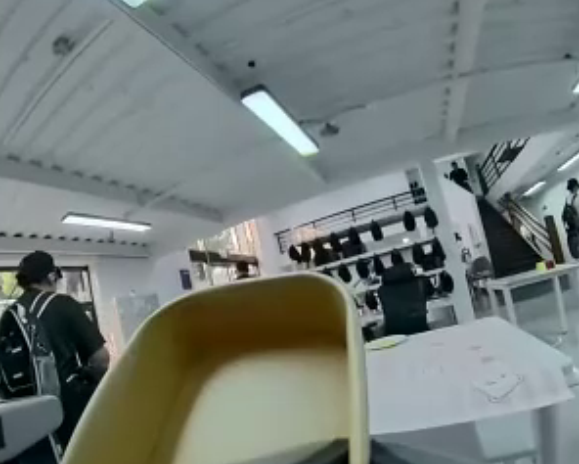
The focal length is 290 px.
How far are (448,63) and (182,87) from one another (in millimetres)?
2375

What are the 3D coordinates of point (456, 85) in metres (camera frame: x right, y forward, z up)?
(1.634, 2.668, 1.594)

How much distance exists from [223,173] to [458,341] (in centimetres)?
356.4

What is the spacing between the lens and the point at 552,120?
326.5 centimetres

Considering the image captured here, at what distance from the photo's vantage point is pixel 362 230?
360.3cm

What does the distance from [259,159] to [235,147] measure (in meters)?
0.443

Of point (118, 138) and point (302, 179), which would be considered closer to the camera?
point (118, 138)

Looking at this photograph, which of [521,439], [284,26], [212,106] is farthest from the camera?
[212,106]

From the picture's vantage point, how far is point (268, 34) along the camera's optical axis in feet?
6.632

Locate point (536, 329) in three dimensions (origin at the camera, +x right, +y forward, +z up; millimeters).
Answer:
(2849, 2540, -1053)

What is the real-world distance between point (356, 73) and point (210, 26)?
4.341ft

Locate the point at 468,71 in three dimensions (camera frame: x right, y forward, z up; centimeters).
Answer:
(156.2, 233.5, 157.0)

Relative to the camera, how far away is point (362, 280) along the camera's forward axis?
140.48 inches

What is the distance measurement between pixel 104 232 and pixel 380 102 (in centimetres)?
427.7

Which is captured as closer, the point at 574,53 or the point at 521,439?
the point at 521,439

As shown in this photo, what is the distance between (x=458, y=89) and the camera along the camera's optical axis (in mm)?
2699

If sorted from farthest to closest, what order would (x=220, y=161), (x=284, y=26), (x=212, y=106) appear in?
(x=220, y=161) → (x=212, y=106) → (x=284, y=26)

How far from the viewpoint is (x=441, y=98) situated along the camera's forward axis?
310.8 cm

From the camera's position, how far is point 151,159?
3152mm

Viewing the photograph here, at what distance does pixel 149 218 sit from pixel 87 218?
1553 millimetres

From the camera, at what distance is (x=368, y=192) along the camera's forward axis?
560.9cm

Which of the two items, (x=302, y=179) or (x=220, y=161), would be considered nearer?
(x=220, y=161)

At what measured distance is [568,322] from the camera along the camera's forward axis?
237.0 cm
